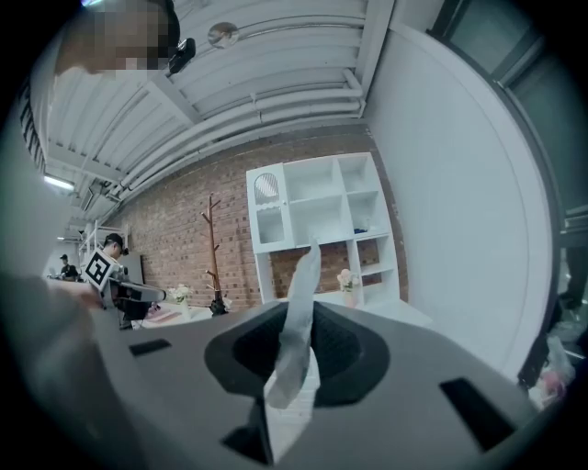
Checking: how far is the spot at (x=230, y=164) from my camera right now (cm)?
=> 137.9
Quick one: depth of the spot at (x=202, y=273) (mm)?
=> 1295
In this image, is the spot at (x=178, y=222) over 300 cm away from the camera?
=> no
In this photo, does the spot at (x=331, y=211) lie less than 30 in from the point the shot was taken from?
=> no
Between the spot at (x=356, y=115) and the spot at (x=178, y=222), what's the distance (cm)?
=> 237.6
